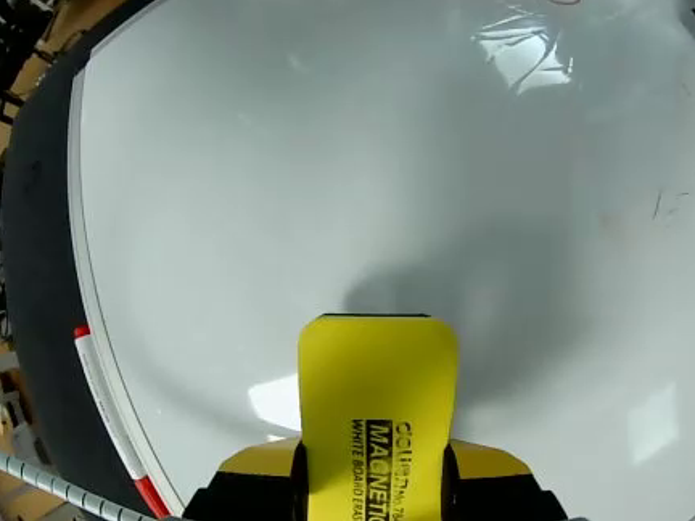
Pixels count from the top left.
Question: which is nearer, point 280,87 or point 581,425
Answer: Point 581,425.

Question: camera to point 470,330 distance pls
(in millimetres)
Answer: Roughly 141 mm.

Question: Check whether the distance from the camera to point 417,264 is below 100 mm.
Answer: No.

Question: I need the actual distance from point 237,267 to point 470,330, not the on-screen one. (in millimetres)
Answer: Roughly 113 mm.

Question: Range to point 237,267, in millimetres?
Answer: Roughly 159 mm.

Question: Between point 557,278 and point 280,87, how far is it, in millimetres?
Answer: Roughly 171 mm.

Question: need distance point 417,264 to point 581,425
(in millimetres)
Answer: Roughly 120 mm.

